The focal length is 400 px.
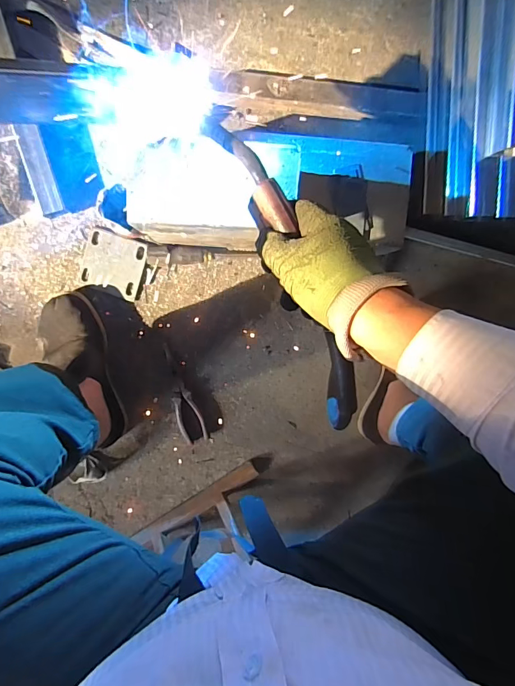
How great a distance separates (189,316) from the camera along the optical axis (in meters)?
0.746

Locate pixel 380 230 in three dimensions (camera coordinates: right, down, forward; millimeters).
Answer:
(188, -173, 611)

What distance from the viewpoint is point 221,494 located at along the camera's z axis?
0.771 meters

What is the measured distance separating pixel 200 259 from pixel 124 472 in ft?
1.429

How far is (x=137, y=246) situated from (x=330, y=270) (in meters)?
0.499

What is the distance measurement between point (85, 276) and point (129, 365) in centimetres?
18.0

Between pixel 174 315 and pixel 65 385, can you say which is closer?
pixel 65 385

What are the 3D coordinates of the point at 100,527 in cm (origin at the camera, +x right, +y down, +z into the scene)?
(-15.5, 18.2, 39.4)

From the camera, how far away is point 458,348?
10.70 inches

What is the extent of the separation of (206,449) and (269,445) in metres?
0.126

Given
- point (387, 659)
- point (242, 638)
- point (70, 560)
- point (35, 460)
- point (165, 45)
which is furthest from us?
point (165, 45)

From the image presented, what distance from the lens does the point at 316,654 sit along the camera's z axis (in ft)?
0.714

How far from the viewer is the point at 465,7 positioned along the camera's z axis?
60.0cm

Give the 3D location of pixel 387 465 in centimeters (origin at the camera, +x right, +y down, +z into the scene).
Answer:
(26.2, 24.6, 80.2)

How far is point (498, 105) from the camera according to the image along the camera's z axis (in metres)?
0.572

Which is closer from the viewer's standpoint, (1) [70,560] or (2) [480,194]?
(1) [70,560]

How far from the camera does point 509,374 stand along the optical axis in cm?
25.7

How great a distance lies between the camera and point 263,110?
69.7 cm

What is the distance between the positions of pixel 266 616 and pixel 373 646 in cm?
6.7

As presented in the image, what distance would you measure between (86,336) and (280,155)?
43.5cm

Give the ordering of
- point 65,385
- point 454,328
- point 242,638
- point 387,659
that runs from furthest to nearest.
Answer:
point 65,385 → point 454,328 → point 242,638 → point 387,659

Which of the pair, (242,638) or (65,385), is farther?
(65,385)

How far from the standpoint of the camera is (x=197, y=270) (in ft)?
2.423
